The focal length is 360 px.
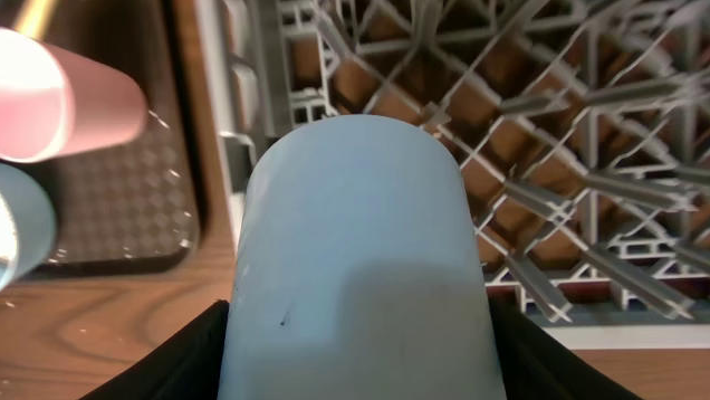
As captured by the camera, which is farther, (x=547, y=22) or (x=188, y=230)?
(x=188, y=230)

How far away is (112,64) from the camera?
0.29m

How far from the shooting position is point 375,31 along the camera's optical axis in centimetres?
24.7

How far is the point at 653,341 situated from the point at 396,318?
26.9 cm

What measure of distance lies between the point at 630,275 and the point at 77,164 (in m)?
0.43

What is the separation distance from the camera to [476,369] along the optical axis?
73 mm

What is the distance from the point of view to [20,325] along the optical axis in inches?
13.85

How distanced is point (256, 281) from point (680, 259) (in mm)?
288

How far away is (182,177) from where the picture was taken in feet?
0.97

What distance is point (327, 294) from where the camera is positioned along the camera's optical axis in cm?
7.0

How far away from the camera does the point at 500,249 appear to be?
26.4cm

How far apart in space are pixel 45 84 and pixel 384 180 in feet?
0.90

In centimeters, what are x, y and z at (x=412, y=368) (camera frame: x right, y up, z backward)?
(1.1, -3.1, -6.6)

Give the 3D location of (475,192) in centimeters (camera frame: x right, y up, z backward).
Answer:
(8.9, 0.5, -26.9)

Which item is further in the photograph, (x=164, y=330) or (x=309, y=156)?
(x=164, y=330)

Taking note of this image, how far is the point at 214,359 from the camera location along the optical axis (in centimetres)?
8.2

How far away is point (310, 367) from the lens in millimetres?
65

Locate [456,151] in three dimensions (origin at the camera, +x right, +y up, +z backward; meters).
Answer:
(0.073, 0.035, -0.261)

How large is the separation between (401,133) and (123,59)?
292 millimetres

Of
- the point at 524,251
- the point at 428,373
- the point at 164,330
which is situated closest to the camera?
the point at 428,373

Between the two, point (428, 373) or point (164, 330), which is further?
point (164, 330)

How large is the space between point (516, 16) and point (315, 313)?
0.788 ft

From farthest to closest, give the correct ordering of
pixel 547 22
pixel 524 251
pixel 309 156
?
pixel 524 251
pixel 547 22
pixel 309 156
